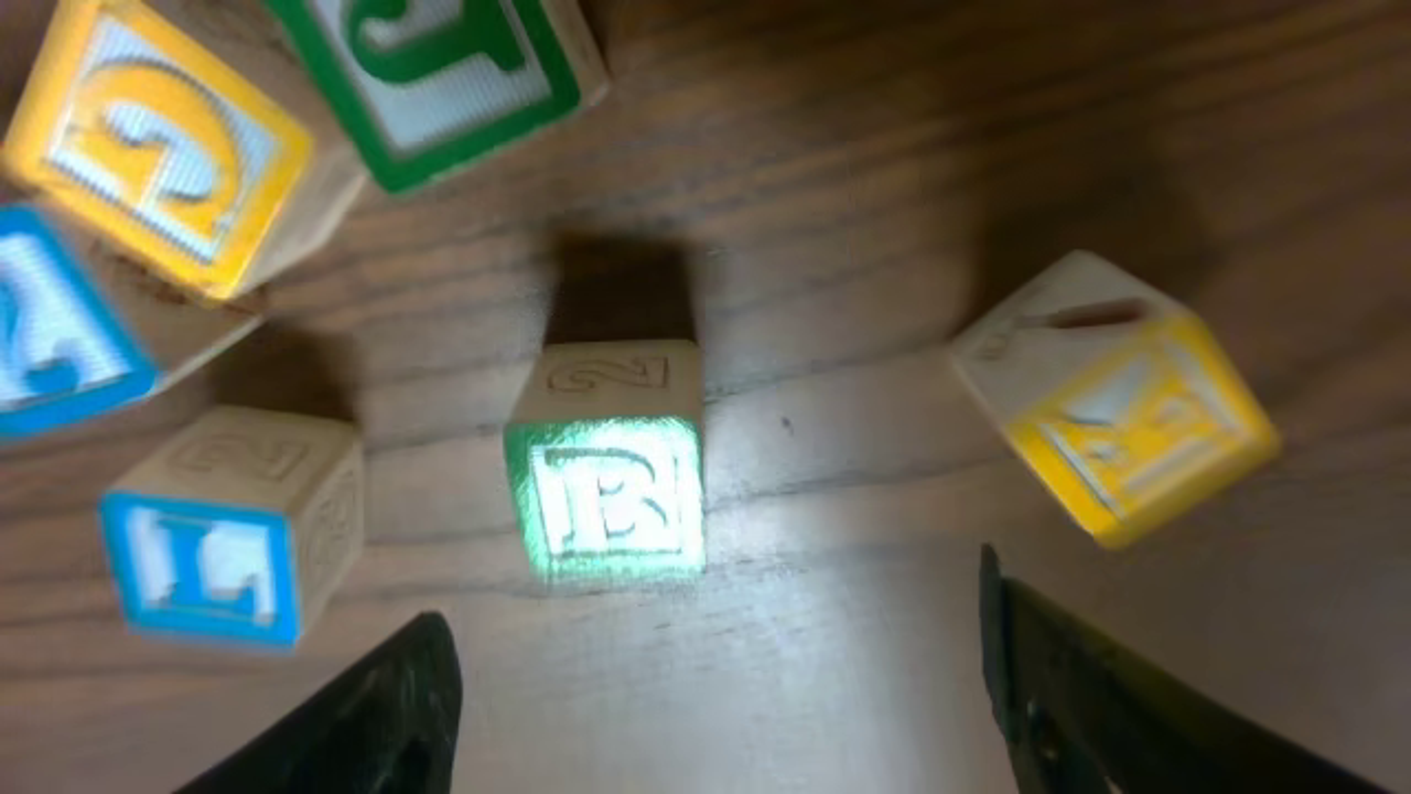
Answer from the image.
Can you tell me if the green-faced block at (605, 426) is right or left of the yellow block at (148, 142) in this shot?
right
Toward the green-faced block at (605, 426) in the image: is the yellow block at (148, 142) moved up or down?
down
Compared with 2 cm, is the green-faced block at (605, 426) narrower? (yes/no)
no
